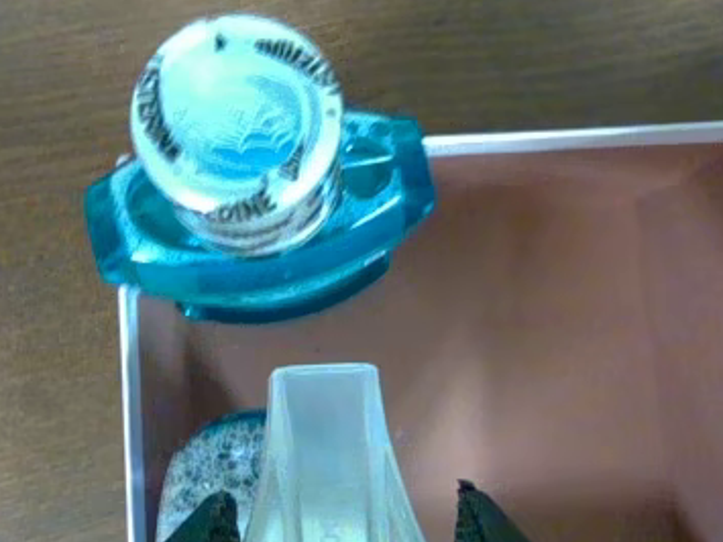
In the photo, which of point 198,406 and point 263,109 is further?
point 198,406

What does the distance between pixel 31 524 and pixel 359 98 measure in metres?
0.22

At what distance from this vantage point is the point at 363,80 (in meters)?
0.29

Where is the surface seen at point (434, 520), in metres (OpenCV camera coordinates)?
(0.029, 0.099, 0.259)

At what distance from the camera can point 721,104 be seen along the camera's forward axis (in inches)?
11.60

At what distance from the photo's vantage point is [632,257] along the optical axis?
11.03 inches

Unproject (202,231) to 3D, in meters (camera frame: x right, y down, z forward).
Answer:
(-0.025, -0.006, 0.105)

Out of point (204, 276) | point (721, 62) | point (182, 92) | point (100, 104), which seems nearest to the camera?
point (182, 92)

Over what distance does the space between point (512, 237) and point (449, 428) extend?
8.3 cm

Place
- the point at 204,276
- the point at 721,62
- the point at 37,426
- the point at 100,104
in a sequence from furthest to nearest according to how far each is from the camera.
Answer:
the point at 721,62 > the point at 100,104 > the point at 37,426 > the point at 204,276

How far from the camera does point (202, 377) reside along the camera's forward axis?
0.26 m

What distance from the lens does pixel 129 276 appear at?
13.7 cm

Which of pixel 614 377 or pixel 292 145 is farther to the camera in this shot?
pixel 614 377

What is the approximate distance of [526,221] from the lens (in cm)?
27.9

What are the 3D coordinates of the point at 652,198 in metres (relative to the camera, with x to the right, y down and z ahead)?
(0.121, -0.030, 0.276)

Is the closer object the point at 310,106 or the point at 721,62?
the point at 310,106

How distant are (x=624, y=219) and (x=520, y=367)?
78 mm

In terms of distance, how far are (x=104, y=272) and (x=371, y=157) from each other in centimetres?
6.2

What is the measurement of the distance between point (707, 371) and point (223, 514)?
0.22m

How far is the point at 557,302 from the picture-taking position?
10.82 inches

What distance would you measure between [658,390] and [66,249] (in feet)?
0.82

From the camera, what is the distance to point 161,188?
9.5cm

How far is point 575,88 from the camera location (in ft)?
0.96
